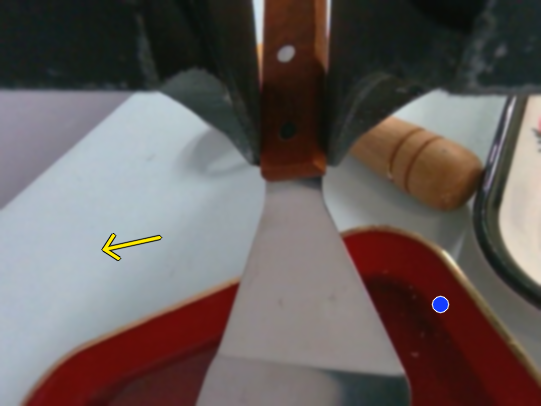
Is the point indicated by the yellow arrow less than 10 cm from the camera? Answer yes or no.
no

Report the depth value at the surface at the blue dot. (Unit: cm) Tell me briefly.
12.4 cm or so.

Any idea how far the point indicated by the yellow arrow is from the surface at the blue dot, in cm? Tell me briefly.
Somewhere around 18.3 cm.

